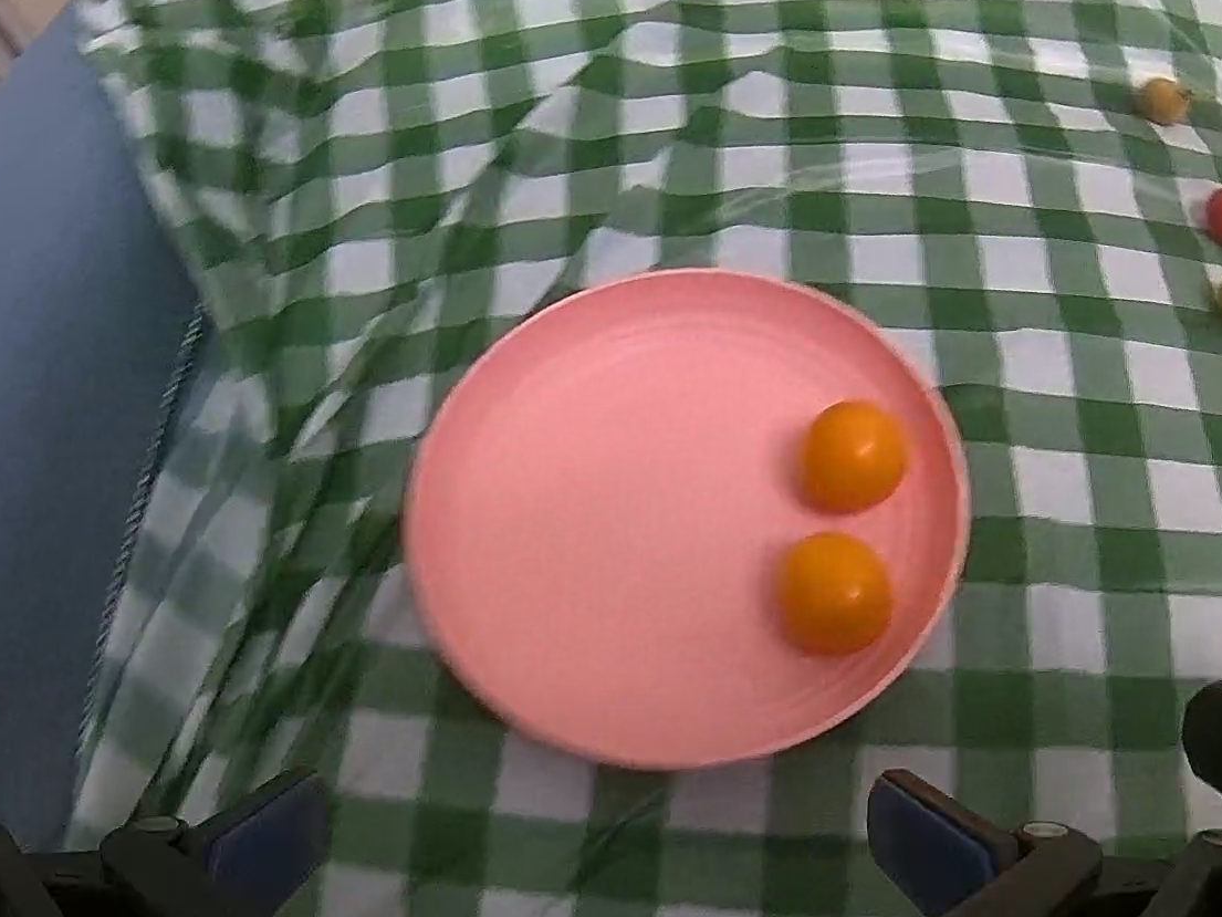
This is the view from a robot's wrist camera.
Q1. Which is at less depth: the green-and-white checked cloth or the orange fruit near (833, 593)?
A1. The orange fruit is nearer the lens.

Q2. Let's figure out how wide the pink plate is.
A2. That'd be about 7.8 inches.

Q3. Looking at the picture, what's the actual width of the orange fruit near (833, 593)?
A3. My estimate is 1.5 inches.

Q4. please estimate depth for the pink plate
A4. Depth: 12.0 inches.

